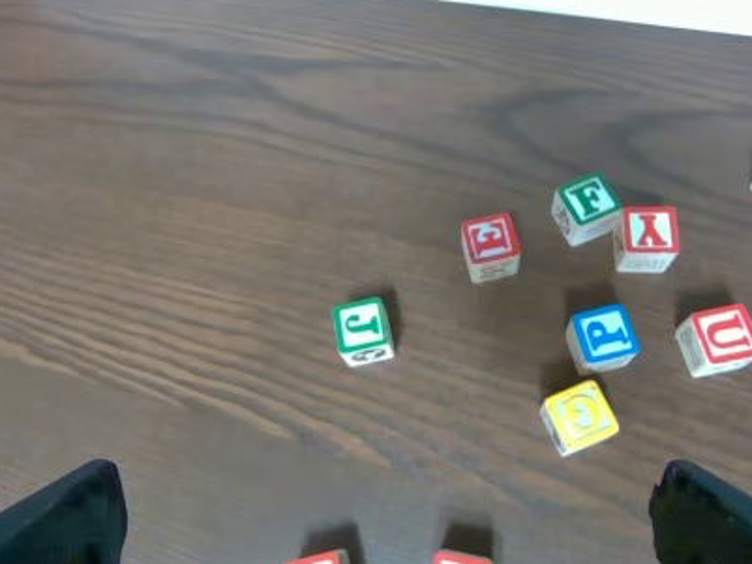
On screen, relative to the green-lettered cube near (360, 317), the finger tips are lower.
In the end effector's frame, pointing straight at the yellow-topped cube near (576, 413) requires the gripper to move down.
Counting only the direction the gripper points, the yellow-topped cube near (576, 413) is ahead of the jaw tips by 19.0cm.
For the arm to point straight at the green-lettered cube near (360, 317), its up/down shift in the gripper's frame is 10.6cm down.
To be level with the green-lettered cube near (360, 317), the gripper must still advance 24.4cm.
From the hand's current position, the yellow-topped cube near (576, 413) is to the right.
